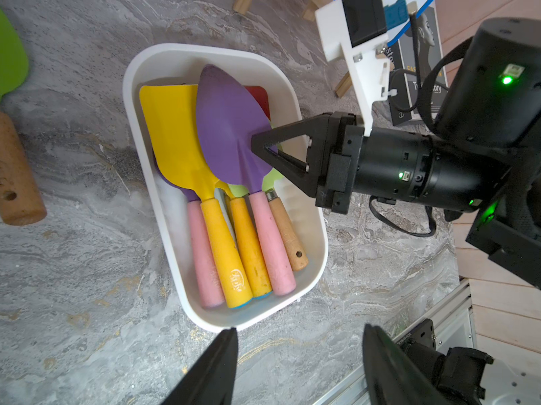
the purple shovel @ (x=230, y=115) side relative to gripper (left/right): left
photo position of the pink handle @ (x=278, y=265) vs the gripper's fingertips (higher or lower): higher
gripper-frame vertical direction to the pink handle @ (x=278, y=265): down
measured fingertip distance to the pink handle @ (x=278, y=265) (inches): 6
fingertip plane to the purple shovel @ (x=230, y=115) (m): 0.15
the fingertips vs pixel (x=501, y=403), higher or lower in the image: higher
